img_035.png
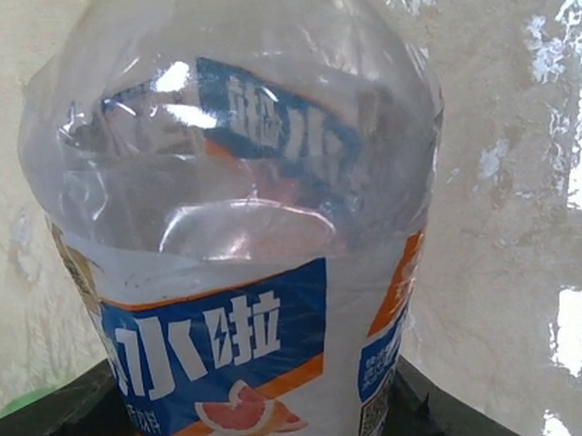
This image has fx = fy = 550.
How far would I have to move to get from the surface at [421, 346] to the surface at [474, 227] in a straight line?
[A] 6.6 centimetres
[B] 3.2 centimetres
A
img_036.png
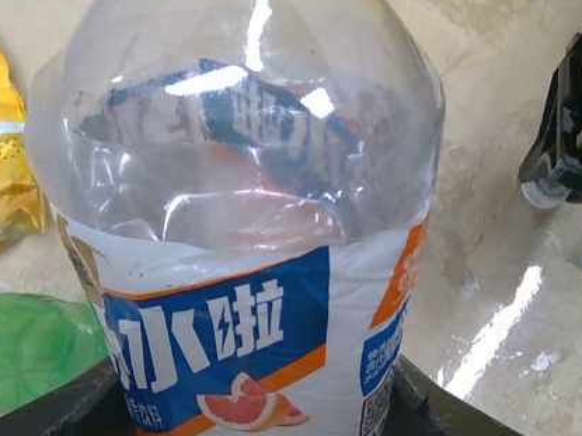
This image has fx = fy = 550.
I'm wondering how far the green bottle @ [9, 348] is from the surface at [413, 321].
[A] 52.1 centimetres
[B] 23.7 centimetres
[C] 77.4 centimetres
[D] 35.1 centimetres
B
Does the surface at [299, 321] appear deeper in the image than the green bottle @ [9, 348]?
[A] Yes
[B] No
B
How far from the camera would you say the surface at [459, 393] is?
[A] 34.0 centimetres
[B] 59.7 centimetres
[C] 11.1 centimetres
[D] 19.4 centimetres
A
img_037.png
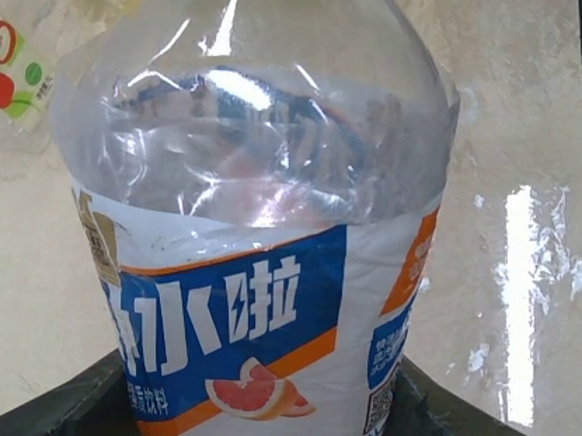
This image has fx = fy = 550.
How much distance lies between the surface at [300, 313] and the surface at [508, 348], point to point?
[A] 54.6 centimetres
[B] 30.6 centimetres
B
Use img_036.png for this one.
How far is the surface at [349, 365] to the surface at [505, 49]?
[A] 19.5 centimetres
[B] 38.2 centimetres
B
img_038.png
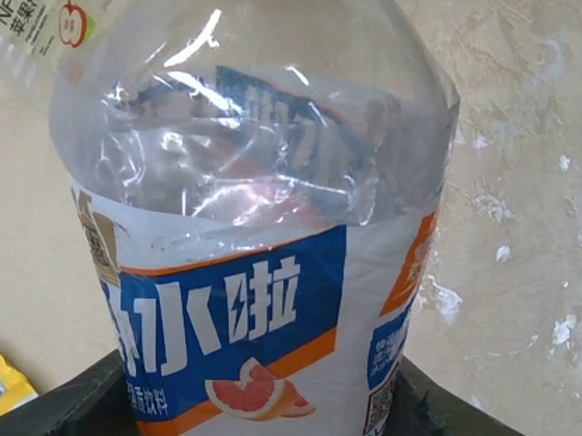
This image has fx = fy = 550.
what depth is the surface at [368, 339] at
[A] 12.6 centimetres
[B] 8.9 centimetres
B
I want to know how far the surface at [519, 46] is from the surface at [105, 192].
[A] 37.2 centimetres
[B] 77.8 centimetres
A
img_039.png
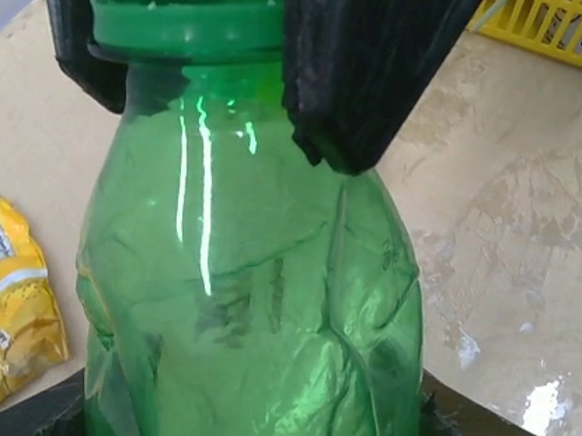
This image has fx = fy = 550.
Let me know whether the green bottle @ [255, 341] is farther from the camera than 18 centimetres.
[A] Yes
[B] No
B
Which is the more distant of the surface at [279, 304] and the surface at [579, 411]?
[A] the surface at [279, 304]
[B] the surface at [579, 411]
B
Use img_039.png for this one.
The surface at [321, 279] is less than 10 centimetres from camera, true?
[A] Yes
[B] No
A
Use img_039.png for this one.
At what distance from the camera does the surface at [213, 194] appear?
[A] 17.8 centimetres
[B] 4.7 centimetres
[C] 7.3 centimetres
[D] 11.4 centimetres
C
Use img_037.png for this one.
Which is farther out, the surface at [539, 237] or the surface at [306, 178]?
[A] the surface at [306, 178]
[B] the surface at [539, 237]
B
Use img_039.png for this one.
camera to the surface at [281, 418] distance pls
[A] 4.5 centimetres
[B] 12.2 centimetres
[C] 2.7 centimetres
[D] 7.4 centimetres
D
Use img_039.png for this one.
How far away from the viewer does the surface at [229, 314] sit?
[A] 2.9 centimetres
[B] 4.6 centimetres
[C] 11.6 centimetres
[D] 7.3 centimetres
D
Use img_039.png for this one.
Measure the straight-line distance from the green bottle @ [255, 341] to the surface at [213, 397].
1.0 centimetres.
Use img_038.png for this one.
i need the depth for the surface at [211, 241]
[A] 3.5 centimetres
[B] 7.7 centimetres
B
